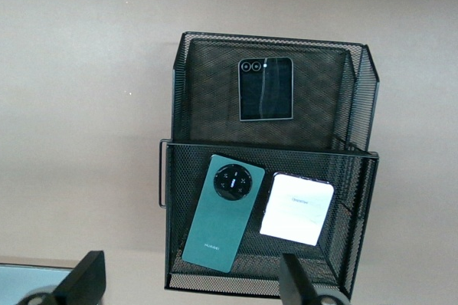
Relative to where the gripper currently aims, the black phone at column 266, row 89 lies ninety-six millimetres right and one hundred twenty-three millimetres up.
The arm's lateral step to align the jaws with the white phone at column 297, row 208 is one hundred fifteen millimetres right.
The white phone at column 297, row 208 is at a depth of three hundred sixty-eight millimetres.
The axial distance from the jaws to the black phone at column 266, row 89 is three hundred twenty-four millimetres.
